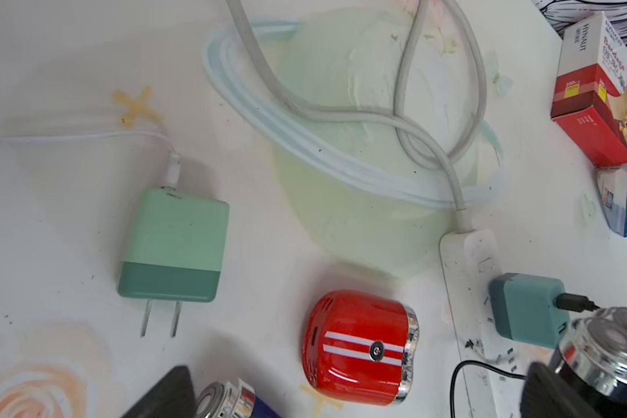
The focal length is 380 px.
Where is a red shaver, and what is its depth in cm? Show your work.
Pixel: (360, 350)
Edges: (302, 339), (414, 356)
Size in pixels = sqrt((414 - 302)^2 + (356 - 339)^2) = 113 px
Real size ≈ 6.6 cm
Distance from the camera = focal length * real size / size in pixels = 380 * 6.6 / 113 = 22.2 cm
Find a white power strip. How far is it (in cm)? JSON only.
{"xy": [472, 255], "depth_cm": 28.6}
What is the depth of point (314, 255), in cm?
24.0
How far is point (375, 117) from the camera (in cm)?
27.3
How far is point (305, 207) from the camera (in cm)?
24.1
